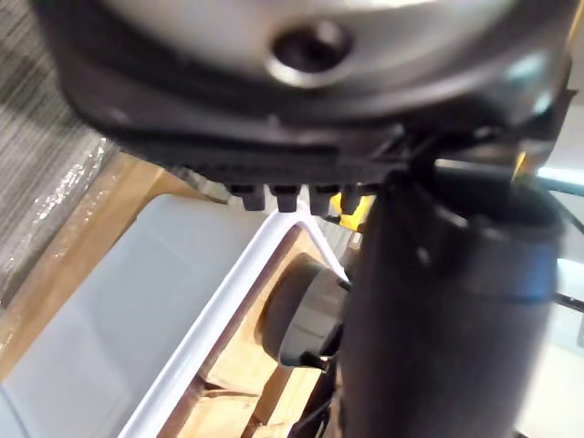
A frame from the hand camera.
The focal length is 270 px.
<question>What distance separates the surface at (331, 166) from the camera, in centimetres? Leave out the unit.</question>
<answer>6.4</answer>
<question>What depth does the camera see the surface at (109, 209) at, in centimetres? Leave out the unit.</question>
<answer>55.7</answer>
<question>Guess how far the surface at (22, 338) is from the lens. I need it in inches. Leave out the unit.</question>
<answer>22.1</answer>
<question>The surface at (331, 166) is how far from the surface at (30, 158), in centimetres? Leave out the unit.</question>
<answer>73.6</answer>
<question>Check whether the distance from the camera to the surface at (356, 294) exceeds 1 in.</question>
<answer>Yes.</answer>
